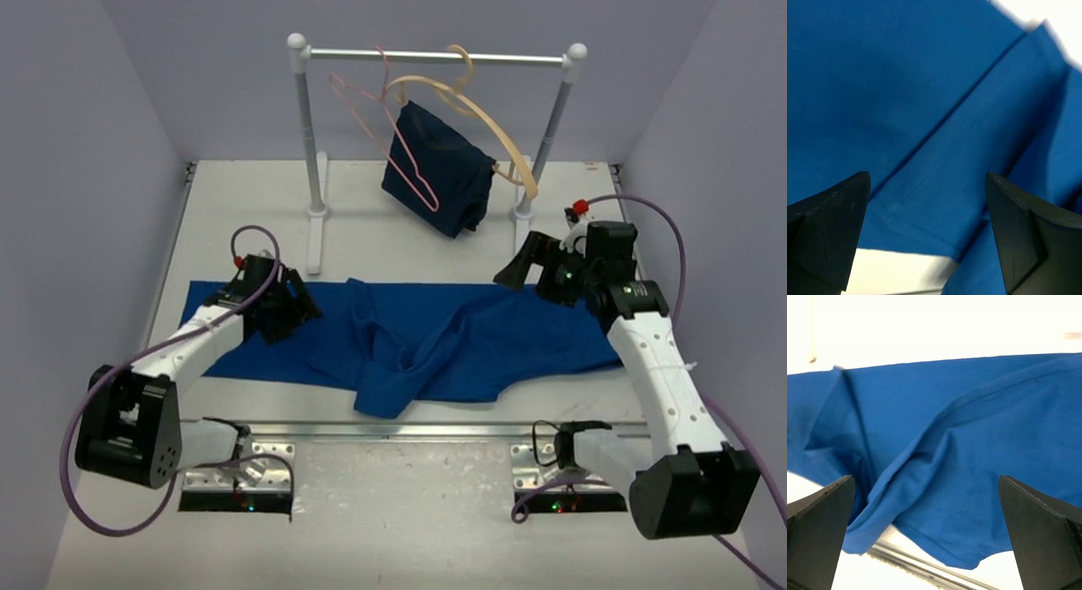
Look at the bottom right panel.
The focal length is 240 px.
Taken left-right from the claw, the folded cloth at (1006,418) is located 10.0 centimetres to the right.
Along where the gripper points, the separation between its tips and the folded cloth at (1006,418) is 14.2 centimetres.
